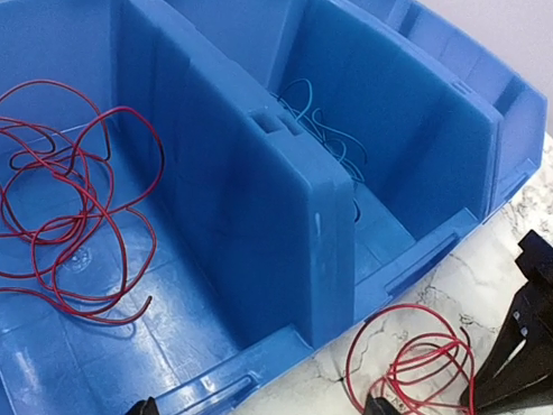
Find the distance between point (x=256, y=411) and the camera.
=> 0.172 metres.
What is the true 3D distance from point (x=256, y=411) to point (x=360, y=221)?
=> 0.152 metres.
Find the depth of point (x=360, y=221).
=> 0.271 metres.
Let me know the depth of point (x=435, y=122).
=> 0.229 metres.
